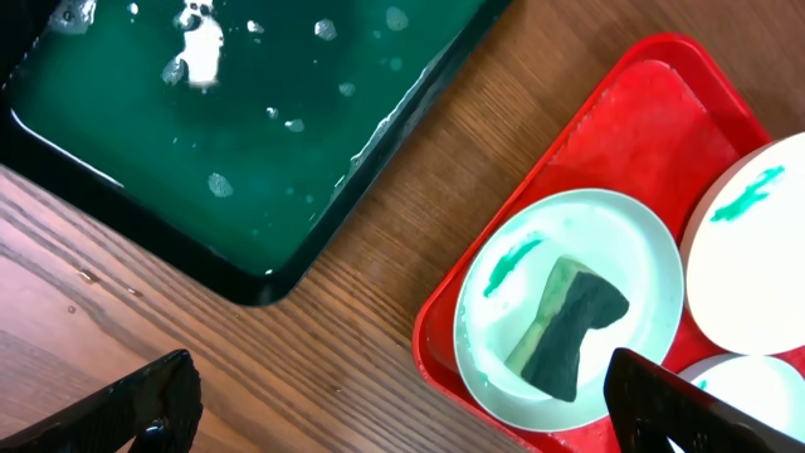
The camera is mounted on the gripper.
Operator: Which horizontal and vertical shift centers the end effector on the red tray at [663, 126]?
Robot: 193mm to the right / 7mm up
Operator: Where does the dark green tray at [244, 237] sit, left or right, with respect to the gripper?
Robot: left
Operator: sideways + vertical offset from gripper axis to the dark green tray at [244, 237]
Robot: 97mm to the left / 44mm down
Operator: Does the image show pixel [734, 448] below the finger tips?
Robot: yes
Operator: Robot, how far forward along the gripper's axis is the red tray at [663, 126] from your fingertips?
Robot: roughly 233mm
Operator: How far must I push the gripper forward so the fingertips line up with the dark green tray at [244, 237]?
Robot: roughly 152mm
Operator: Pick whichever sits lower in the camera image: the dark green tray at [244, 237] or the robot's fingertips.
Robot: the robot's fingertips
